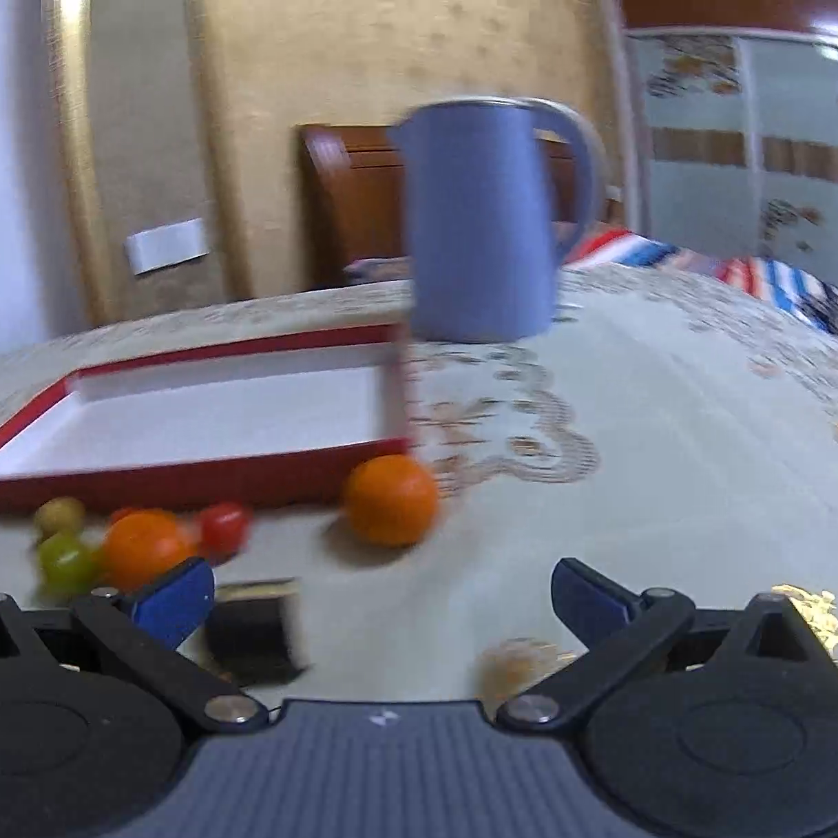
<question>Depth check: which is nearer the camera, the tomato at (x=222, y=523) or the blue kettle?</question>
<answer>Pretty sure it's the tomato.</answer>
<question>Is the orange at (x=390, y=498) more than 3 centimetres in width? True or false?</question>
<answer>true</answer>
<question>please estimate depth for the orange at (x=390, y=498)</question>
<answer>It's about 21.9 centimetres away.</answer>
